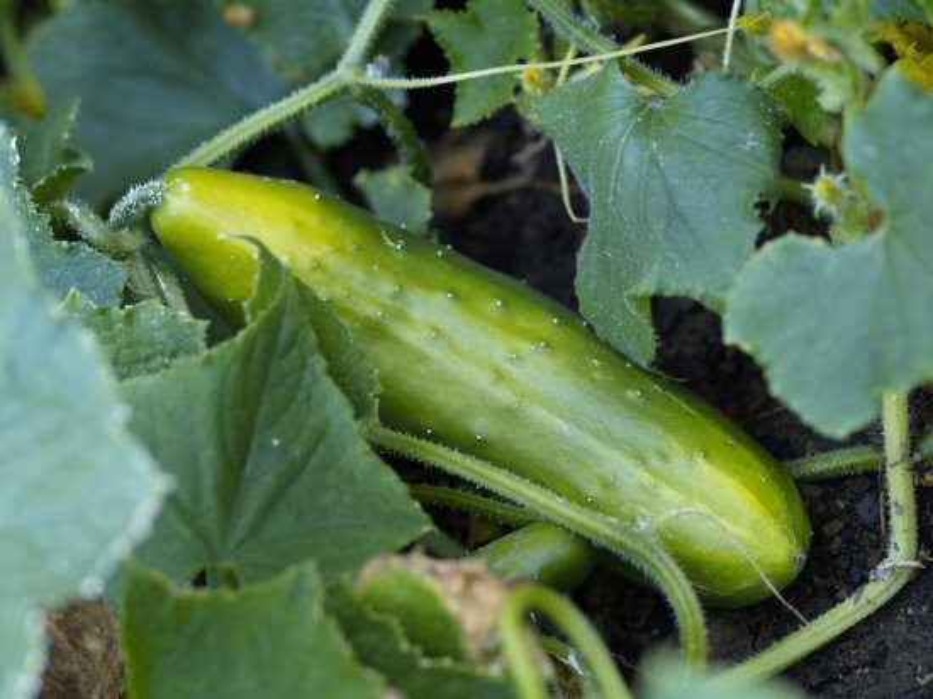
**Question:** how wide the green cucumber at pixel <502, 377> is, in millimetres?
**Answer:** 46

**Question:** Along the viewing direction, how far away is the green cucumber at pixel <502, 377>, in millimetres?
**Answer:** 464

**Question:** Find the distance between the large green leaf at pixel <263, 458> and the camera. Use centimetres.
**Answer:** 39.1

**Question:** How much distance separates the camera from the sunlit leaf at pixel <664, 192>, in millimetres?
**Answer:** 421

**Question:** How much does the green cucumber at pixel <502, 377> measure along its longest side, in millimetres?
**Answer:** 200

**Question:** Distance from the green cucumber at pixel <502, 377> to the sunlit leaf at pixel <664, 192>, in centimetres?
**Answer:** 7.4

